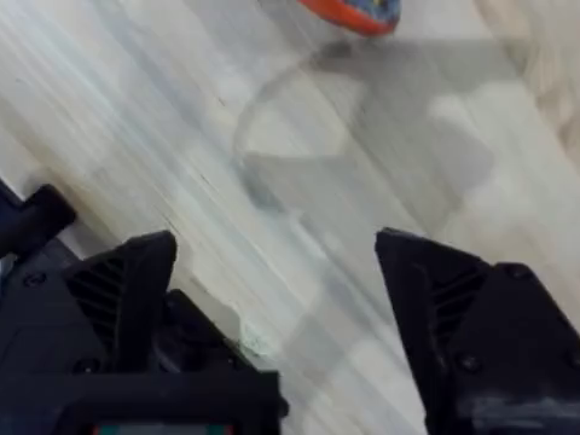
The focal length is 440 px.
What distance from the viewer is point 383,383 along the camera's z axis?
0.498 meters

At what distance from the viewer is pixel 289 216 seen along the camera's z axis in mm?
434

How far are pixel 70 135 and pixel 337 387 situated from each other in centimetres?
39.1

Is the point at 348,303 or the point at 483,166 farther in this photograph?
the point at 348,303

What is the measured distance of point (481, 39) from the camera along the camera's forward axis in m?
0.360

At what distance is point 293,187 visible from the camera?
42.2cm

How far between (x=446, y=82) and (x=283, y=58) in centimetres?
13.9

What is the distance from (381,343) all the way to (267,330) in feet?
0.402

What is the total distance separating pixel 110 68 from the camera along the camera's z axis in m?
0.396

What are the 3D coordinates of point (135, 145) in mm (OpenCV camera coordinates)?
(-149, -70, 421)

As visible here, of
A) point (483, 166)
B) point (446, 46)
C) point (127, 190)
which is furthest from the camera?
point (127, 190)

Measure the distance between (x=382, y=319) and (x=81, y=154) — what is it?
13.72 inches

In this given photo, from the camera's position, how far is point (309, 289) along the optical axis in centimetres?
46.2

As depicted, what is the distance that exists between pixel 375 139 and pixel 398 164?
3.2 centimetres

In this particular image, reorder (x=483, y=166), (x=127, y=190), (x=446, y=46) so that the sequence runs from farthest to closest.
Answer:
(x=127, y=190) > (x=483, y=166) > (x=446, y=46)

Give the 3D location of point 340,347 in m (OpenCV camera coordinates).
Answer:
(0.054, 0.141, 0.485)

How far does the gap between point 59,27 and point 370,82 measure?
281 millimetres

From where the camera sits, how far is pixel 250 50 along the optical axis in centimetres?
37.9

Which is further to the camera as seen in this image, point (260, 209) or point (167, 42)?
point (260, 209)

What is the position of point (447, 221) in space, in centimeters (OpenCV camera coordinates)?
(14.7, 0.4, 42.0)

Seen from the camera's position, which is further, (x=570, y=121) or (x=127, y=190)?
(x=127, y=190)

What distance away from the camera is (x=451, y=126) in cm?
38.8

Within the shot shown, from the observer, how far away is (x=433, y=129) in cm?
39.0
